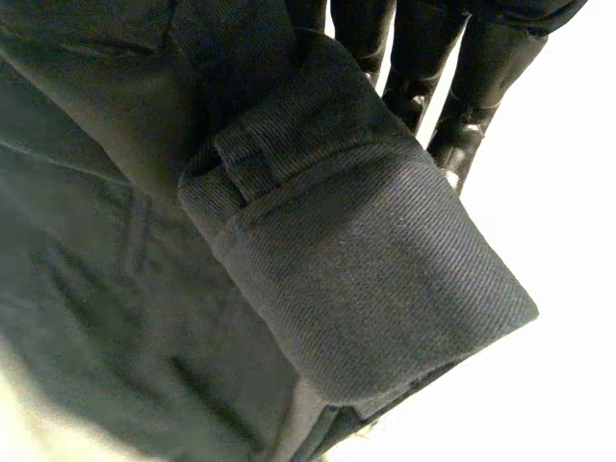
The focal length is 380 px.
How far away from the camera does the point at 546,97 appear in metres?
0.517

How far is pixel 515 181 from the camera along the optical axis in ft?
1.705

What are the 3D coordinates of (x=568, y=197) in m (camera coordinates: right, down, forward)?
(0.362, -0.041, 0.516)

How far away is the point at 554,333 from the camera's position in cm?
52.5

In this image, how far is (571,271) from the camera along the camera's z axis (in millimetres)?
518

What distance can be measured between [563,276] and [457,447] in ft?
0.897

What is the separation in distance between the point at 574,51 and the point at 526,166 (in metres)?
0.168

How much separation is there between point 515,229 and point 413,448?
327mm

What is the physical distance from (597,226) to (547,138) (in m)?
0.139

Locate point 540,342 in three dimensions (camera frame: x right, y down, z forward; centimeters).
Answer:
(32.9, 16.0, 52.5)

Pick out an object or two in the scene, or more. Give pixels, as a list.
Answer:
- thick ribbed cuff (365, 260)

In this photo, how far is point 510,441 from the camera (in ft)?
1.664

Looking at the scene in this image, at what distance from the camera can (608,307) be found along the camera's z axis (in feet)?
1.687

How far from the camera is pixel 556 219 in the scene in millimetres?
517

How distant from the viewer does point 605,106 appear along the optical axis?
510mm
